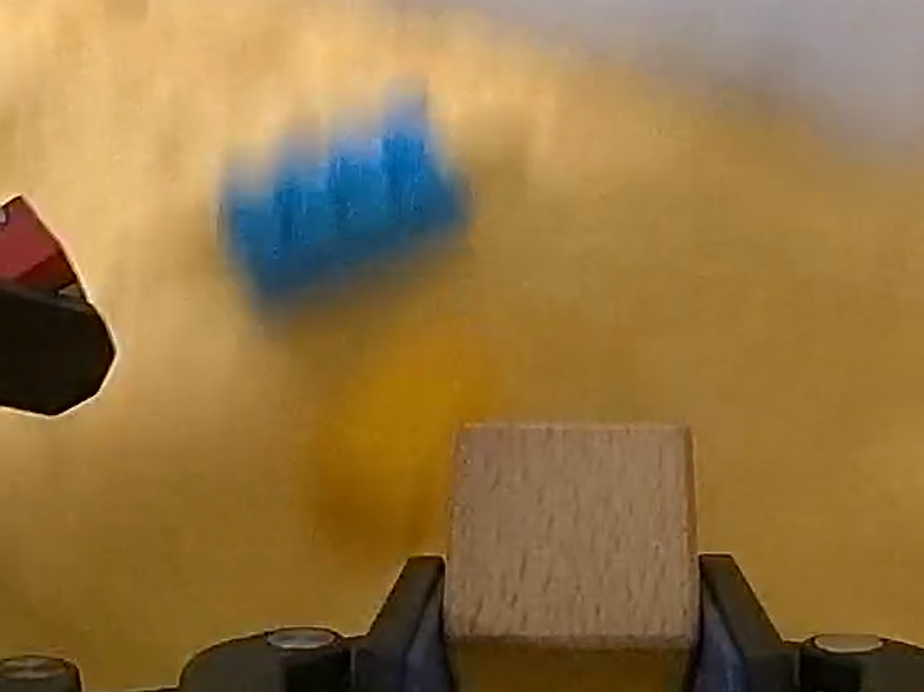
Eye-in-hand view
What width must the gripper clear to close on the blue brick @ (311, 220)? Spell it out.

one inch

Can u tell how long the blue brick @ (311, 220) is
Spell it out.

two inches

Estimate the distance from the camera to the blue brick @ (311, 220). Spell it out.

ten inches

